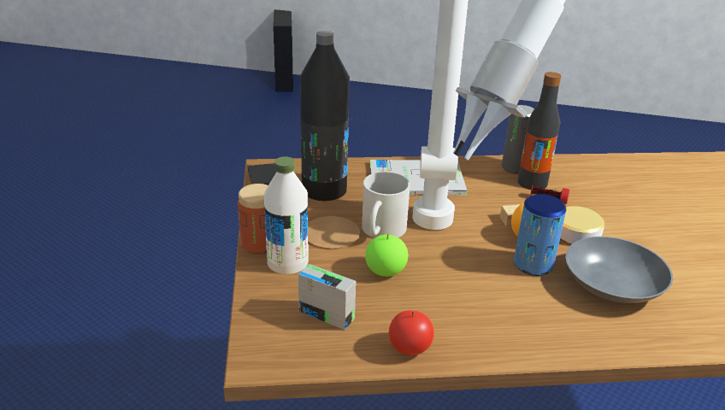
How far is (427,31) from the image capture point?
4064mm

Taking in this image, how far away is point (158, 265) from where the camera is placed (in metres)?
2.655

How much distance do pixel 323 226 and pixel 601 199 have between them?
1.813 feet

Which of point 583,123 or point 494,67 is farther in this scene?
point 583,123

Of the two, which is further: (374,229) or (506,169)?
(506,169)

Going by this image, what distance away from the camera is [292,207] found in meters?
1.052

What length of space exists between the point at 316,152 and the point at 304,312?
13.46 inches

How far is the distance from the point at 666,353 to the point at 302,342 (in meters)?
0.522

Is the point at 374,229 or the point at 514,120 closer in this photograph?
the point at 374,229

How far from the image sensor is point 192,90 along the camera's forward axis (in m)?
4.117

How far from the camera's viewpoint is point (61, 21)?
4551 mm

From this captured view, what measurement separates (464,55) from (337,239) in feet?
10.211

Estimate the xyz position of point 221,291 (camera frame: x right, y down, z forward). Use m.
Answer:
(-0.516, 0.318, 2.533)

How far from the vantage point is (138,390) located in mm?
2117

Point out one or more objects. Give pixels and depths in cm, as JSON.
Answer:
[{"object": "can", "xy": [515, 141], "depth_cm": 138.7}, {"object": "coaster", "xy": [333, 232], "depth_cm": 121.4}]

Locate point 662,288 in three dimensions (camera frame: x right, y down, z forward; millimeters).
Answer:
(468, 130, 1078)

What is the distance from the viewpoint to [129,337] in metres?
2.312

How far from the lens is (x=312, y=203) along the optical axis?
1.302 m
